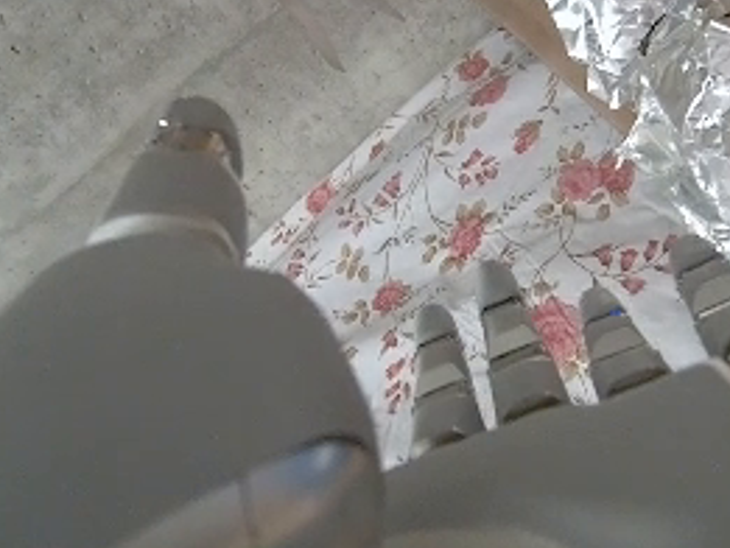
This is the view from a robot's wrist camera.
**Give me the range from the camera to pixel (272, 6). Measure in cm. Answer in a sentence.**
The estimated depth of pixel (272, 6) from the camera is 95.7 centimetres.

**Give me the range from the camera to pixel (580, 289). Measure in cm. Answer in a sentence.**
The estimated depth of pixel (580, 289) from the camera is 64.8 centimetres.

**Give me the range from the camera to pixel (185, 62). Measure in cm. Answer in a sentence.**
The estimated depth of pixel (185, 62) from the camera is 97.5 centimetres.

